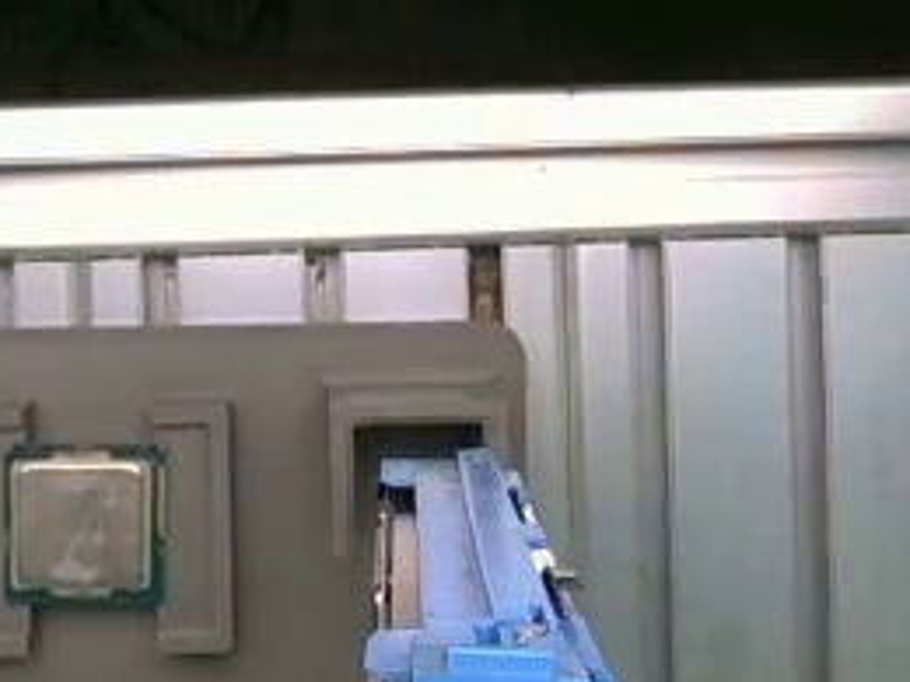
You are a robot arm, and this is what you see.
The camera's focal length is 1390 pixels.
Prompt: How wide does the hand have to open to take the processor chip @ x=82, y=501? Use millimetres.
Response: about 35 millimetres

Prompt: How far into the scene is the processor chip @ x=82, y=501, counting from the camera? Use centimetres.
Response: about 32.0 centimetres

